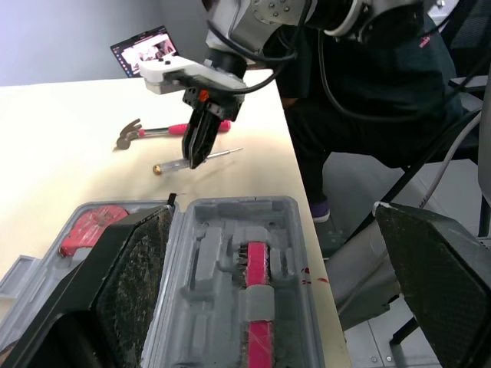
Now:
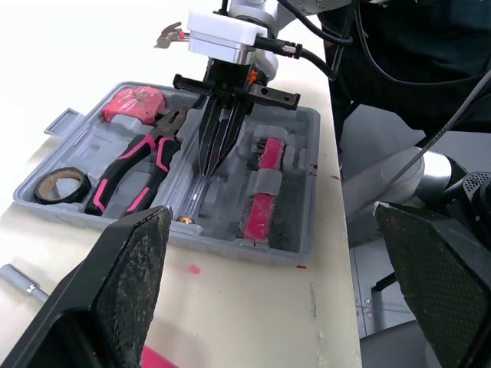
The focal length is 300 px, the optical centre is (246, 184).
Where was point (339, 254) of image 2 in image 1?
out of view
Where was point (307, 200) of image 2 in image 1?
[307, 317]
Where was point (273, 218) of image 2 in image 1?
[275, 350]
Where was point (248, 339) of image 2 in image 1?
out of view
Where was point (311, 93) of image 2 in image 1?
[283, 173]
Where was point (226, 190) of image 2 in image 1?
[215, 320]
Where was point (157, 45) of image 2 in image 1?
[116, 147]
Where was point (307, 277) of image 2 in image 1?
out of view
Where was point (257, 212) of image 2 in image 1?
[256, 350]
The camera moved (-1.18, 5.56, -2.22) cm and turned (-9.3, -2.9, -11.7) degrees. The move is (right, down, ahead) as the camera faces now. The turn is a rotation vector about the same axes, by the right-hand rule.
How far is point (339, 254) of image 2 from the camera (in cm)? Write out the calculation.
Same point in image 1: out of view, so can't triangulate
Depth by eye ≈ 23.6 cm
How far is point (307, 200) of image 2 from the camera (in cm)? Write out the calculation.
Same point in image 1: (307, 317)
Lens distortion: small
Corrected for the turn = (307, 317) rotated by (9.3, 2.9, 11.7) degrees = (297, 274)
Disparity in y = 274 − 200 = 74 px
Pixels from centre = 274 − 184 = 90 px
Depth = (focal length × move down − pixels from centre × move ahead) / disparity = (300 × 5.56 − 90 × (-2.22)) / 74 = (1668 − (-199.8)) / 74 = 1867.8 / 74 = 25.2 cm
